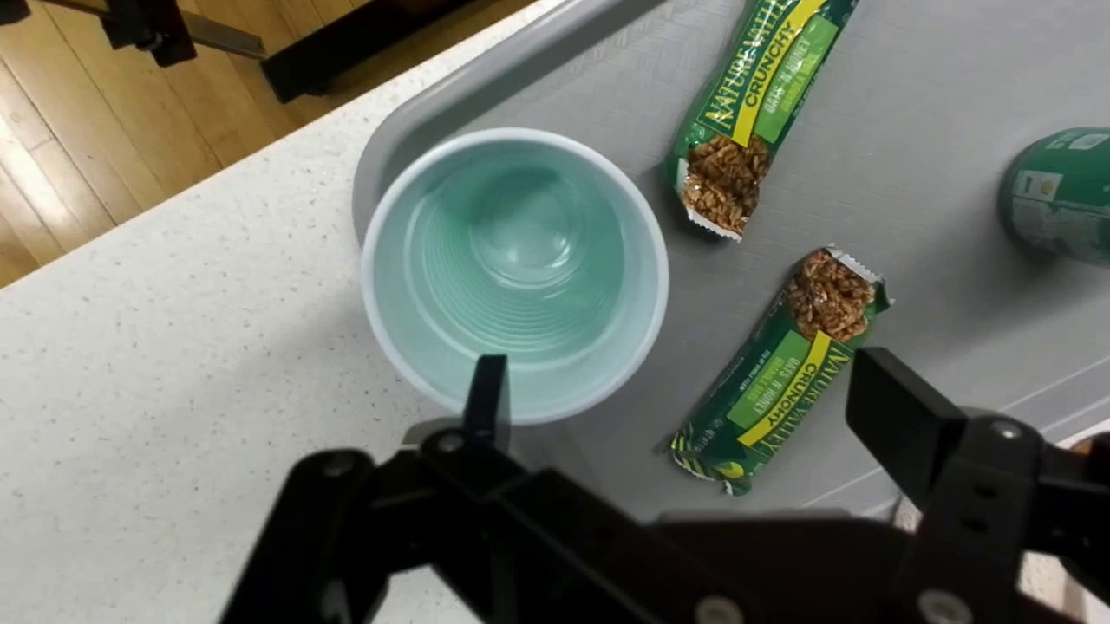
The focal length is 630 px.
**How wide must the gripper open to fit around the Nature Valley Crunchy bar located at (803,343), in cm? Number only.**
4.2

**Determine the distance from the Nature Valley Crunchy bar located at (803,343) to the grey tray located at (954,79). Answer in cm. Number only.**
13.8

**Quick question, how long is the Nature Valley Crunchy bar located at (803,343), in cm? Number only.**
13.2

